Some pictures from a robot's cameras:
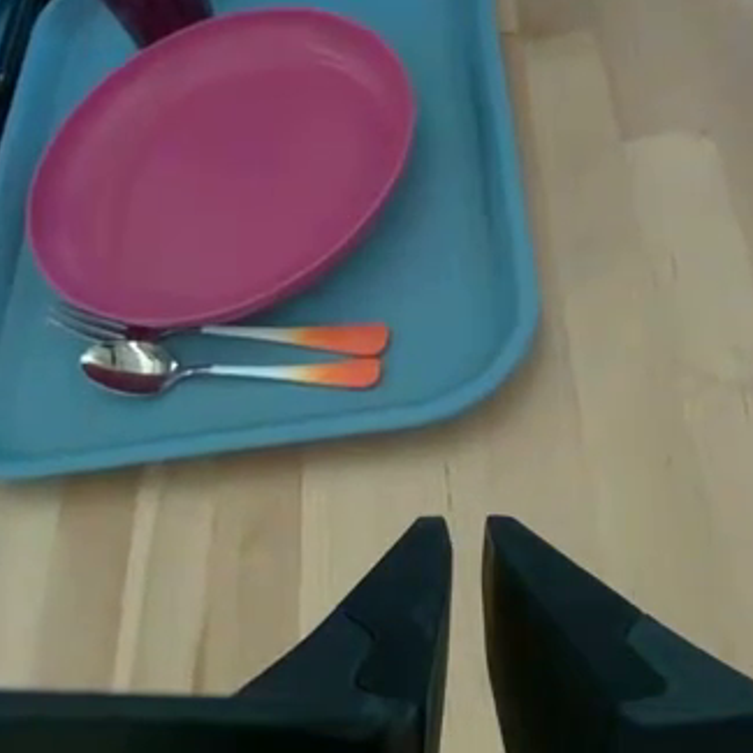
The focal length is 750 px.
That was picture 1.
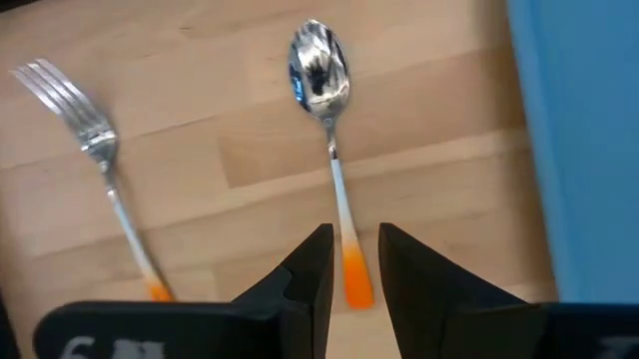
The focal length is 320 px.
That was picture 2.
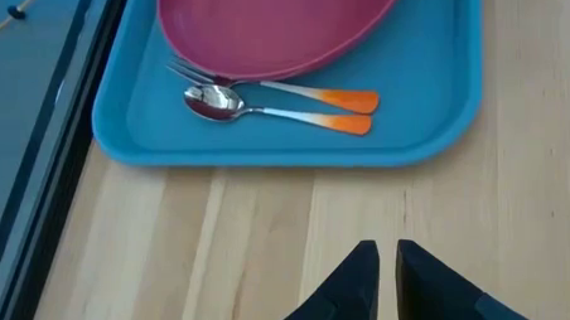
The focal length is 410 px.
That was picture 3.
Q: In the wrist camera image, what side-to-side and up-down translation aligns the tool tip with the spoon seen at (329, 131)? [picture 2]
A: Left 0.6 centimetres; up 1.8 centimetres
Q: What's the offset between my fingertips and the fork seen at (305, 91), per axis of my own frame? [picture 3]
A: Left 4.7 centimetres; up 1.4 centimetres; forward 26.7 centimetres
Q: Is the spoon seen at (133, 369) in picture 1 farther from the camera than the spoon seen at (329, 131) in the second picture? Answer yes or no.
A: Yes
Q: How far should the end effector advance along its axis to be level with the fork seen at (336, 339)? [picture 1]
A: 30.3 centimetres
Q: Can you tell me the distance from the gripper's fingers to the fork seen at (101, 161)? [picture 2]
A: 19.0 centimetres
